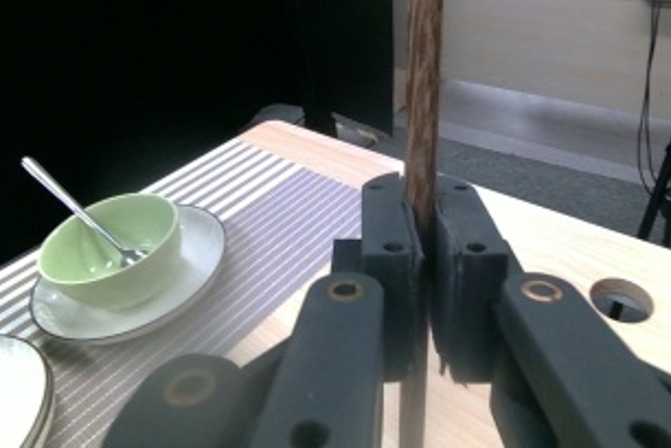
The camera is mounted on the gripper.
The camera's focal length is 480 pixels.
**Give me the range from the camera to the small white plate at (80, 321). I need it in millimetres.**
430

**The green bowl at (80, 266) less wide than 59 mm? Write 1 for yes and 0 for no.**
0

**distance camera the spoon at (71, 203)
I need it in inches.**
18.6

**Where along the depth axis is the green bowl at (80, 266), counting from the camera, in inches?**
18.0

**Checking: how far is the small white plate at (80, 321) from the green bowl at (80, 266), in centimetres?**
5.5

